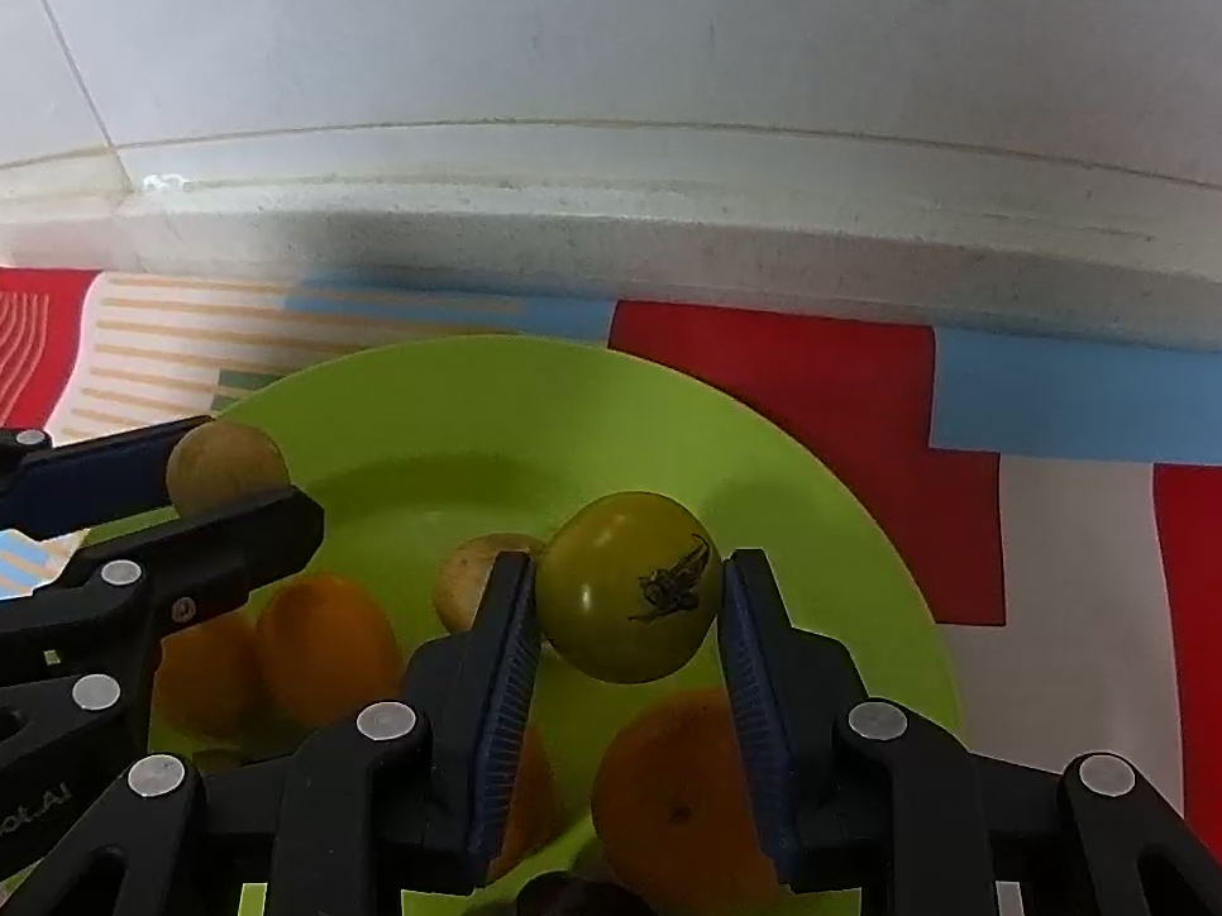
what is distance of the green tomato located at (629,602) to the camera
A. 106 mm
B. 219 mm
A. 106 mm

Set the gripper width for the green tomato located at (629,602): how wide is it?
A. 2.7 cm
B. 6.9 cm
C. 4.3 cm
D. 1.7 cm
A. 2.7 cm

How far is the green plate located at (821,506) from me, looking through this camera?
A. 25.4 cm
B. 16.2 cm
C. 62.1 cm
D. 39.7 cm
B. 16.2 cm

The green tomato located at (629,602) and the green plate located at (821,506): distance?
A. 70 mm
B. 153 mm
A. 70 mm

